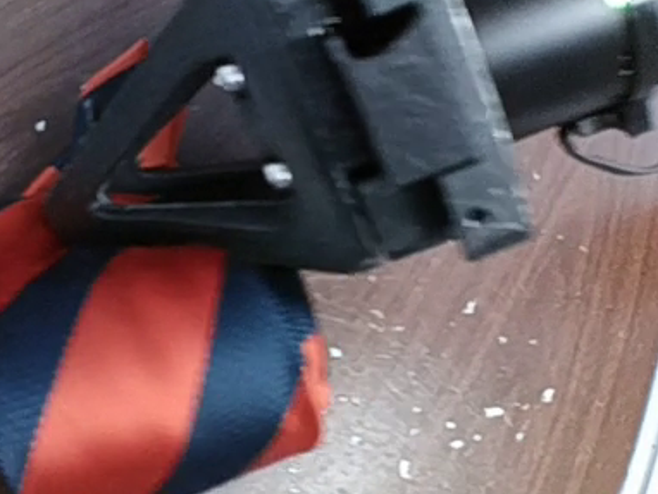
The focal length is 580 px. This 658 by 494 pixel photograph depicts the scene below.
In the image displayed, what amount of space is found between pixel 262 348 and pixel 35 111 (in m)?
0.115

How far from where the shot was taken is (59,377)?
0.094 m

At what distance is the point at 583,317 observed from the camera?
25.2cm

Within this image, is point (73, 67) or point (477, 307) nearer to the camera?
point (73, 67)

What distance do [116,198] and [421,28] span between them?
8.7 centimetres

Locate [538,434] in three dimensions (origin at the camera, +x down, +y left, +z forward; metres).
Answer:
(0.075, -0.085, 0.215)

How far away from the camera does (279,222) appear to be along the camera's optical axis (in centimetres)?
11.7

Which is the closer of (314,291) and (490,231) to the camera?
(490,231)

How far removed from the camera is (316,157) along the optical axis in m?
0.105

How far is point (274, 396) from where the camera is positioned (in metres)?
0.110

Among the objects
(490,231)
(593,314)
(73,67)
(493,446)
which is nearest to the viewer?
(490,231)

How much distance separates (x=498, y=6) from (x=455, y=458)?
15.3cm

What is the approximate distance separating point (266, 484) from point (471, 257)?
101mm

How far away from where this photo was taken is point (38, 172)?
0.158 meters

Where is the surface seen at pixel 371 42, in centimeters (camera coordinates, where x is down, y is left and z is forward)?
(-3.3, -0.7, 8.9)

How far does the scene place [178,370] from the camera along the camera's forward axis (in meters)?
0.102

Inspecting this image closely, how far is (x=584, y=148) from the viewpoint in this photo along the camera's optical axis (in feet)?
0.986

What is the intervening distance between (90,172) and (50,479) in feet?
0.222

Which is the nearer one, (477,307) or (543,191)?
(477,307)

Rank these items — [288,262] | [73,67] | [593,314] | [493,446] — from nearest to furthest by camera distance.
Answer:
[288,262] < [73,67] < [493,446] < [593,314]

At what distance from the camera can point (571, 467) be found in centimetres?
21.8

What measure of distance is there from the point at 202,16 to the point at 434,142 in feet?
0.157

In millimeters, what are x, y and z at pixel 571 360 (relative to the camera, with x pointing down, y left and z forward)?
(50, -107, 238)
